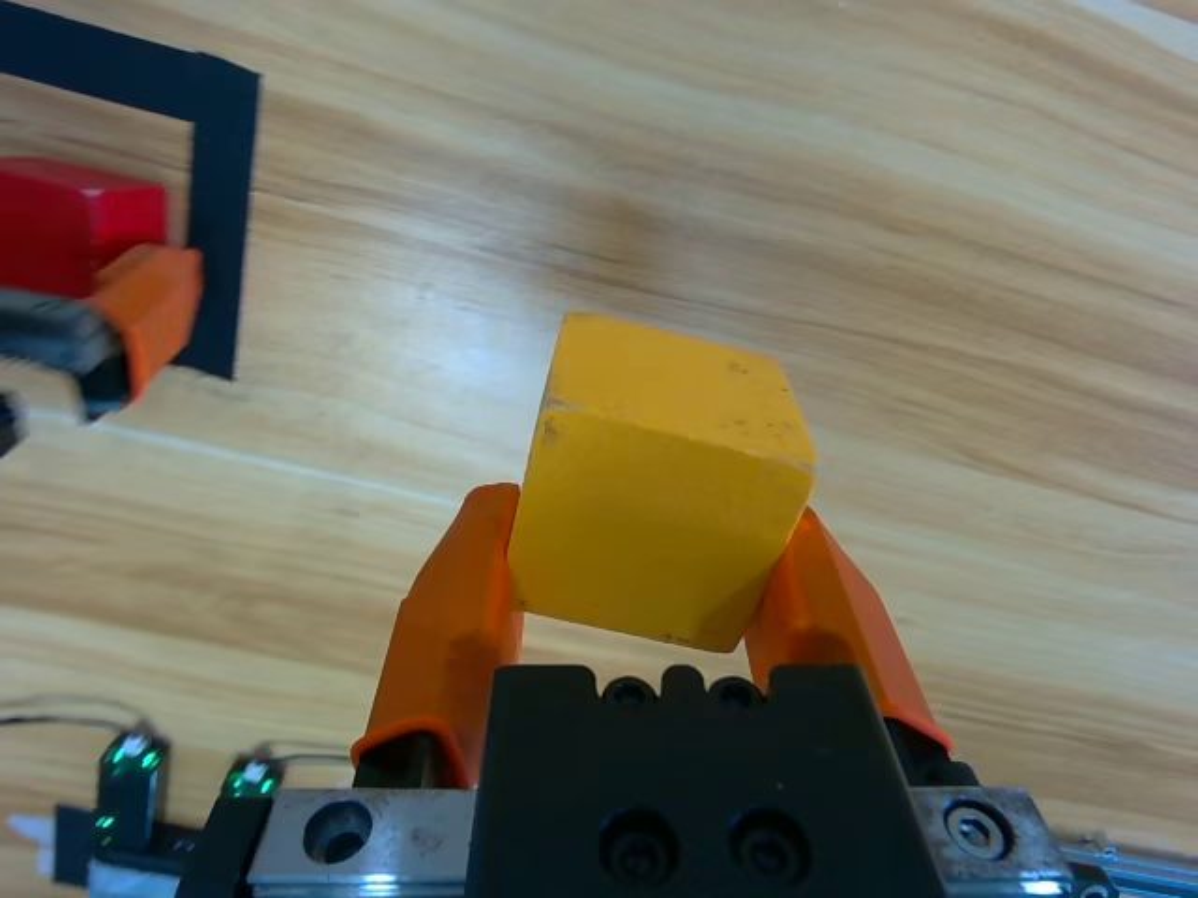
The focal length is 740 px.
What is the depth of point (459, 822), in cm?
7.5
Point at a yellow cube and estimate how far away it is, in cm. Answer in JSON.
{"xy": [671, 472], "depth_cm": 11.0}
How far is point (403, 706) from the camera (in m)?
0.091
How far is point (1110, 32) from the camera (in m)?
0.226
